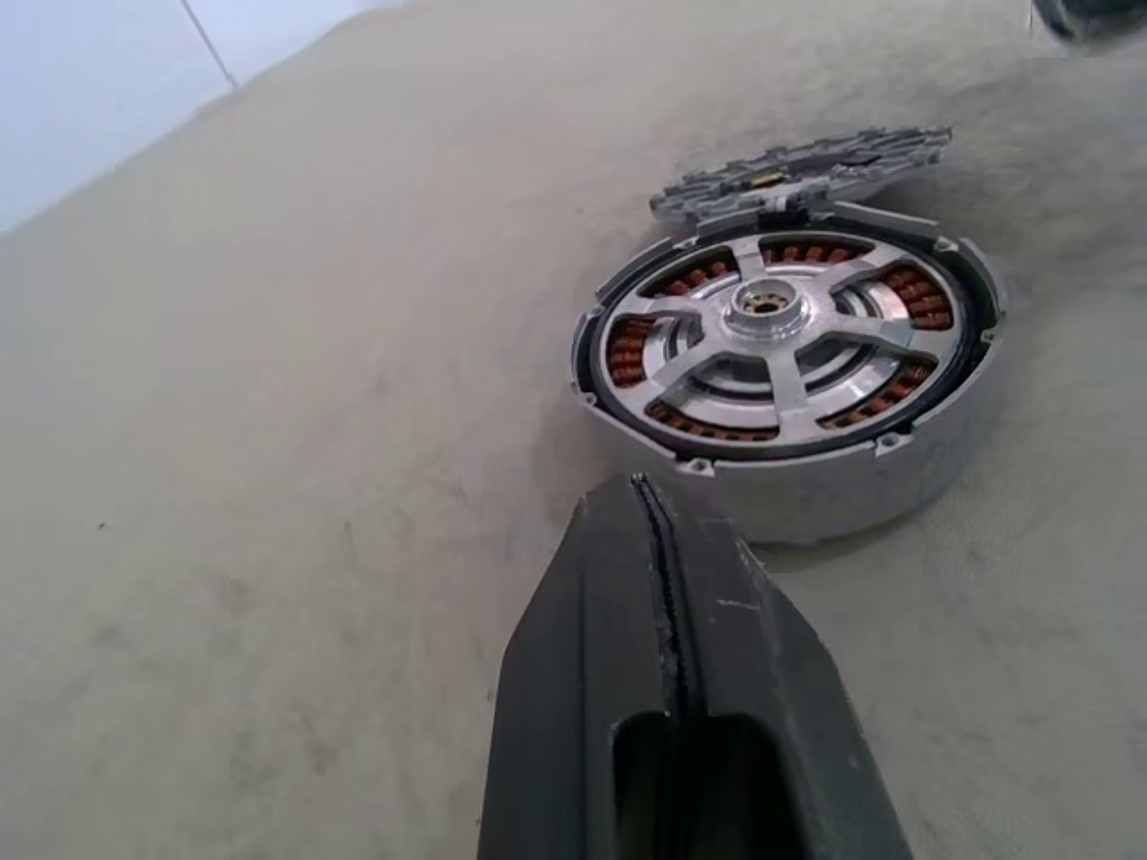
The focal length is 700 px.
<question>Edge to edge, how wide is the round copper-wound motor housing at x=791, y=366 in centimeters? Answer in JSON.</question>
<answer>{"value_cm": 8.7}</answer>
